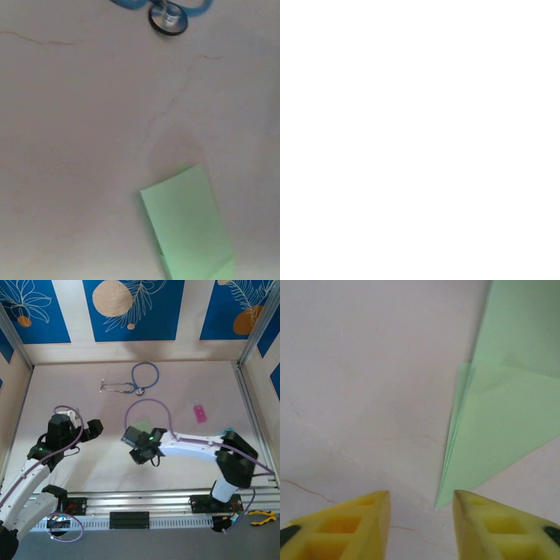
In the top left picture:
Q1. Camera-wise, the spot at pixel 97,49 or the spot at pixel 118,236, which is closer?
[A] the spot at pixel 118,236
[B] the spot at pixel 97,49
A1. A

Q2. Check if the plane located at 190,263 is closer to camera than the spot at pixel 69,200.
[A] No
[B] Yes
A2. A

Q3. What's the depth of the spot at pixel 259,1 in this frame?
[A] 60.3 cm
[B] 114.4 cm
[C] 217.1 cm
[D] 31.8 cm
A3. A

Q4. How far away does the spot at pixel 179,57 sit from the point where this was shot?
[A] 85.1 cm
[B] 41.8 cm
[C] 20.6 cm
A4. B

